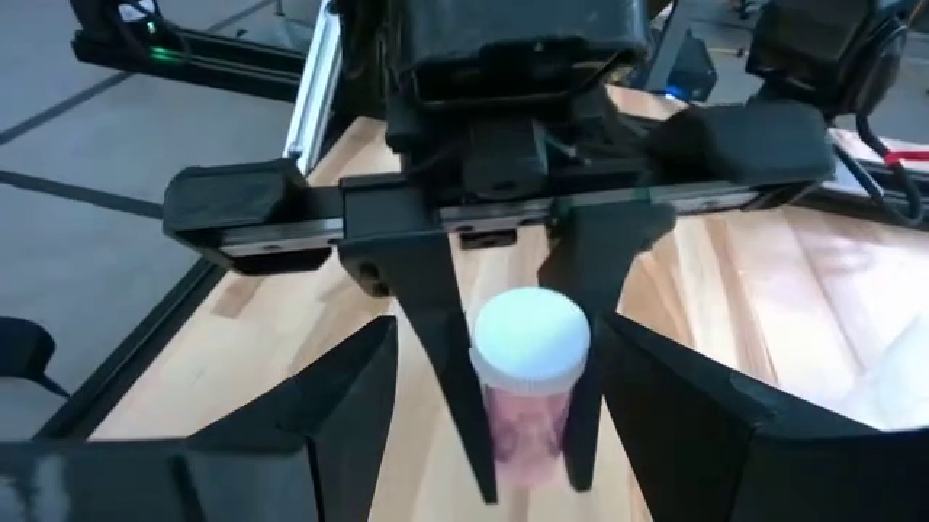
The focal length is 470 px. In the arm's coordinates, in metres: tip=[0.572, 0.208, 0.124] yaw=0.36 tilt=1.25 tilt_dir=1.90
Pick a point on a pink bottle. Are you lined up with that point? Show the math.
Pink bottle: pixel (530, 348)
Where the gripper would land if it went straight down: (503, 362)
Gap right in the image ≈ 0.006 m
Gap up in the image ≈ 0.002 m
Image right, in the arm's axes = (cos(yaw), sin(yaw)) = (cos(0.36), sin(0.36)) = (0.936, 0.352)
Image up, in the arm's axes = (-sin(yaw), cos(yaw)) = (-0.352, 0.936)
Move = gap right × image right + gap up × image up = 0.006 × (0.936, 0.352) + 0.002 × (-0.352, 0.936) = (0.005, 0.004) m
New position = tip + move = (0.572, 0.208) + (0.005, 0.004) = (0.577, 0.212) m
Distance to move = √(0.005² + 0.004²) = 0.006 m
Lined up (within 0.02 m)? 0.006 < 0.02, so yes
